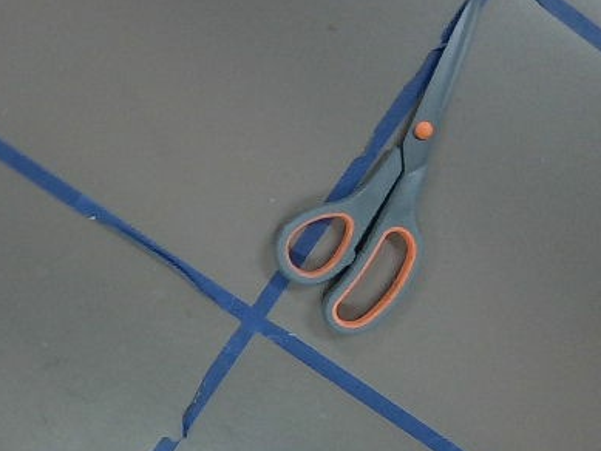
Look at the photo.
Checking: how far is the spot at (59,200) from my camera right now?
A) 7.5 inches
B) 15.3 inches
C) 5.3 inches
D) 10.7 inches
B) 15.3 inches
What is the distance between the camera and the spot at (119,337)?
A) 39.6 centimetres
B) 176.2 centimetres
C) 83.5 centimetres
A) 39.6 centimetres
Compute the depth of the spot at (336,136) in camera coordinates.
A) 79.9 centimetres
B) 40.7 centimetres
B) 40.7 centimetres
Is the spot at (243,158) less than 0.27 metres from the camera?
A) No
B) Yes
A) No
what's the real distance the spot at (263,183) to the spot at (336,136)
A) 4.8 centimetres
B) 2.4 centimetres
A) 4.8 centimetres
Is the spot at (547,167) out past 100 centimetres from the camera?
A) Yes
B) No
B) No
